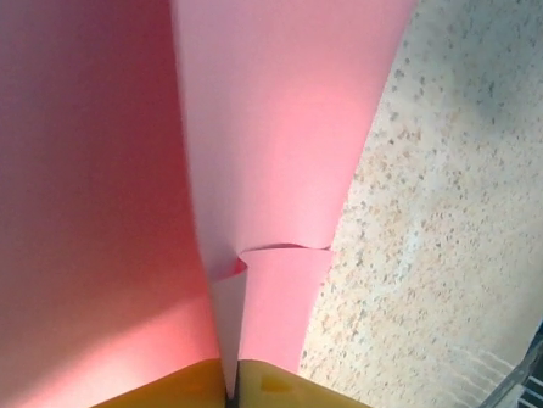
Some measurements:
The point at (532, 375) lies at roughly 63.4 centimeters from the camera.
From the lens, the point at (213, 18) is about 8.9 centimeters away.
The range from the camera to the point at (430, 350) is 27.1 centimeters.
